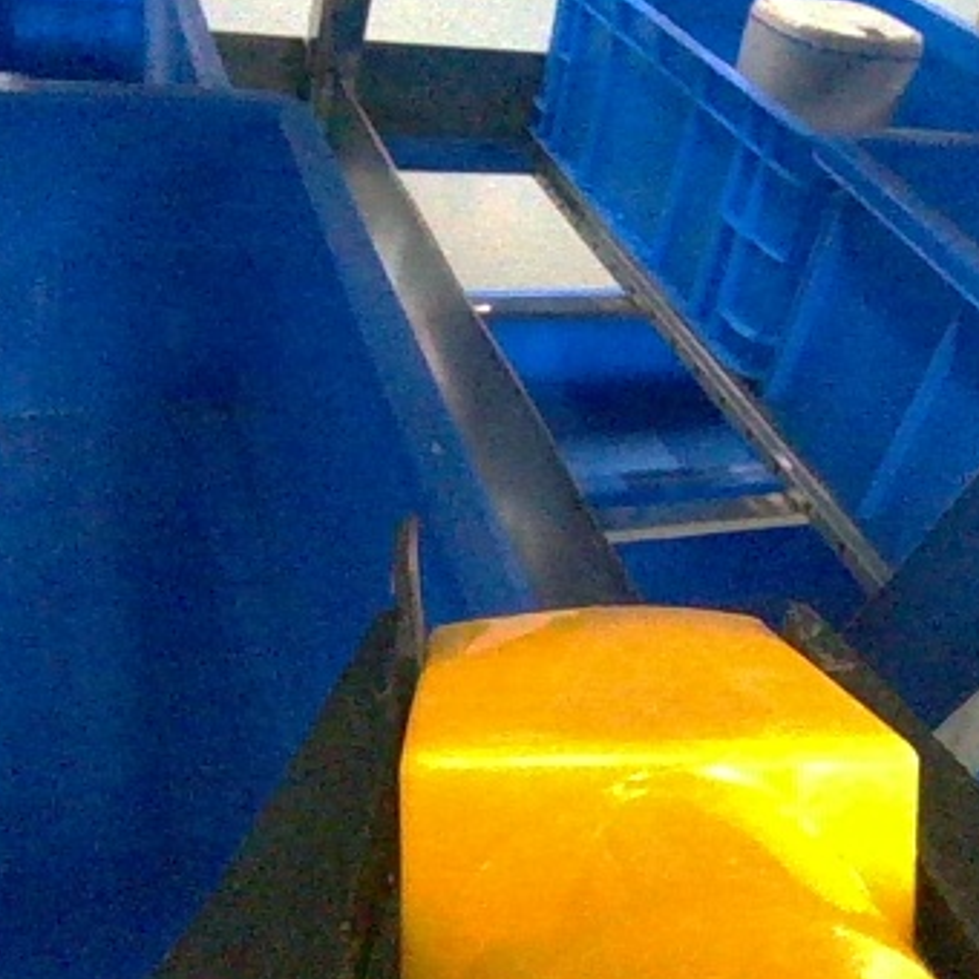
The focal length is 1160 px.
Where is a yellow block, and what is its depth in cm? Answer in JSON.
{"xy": [652, 836], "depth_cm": 6.9}
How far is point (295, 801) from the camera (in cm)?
7.1
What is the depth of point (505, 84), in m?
1.02
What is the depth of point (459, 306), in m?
0.68
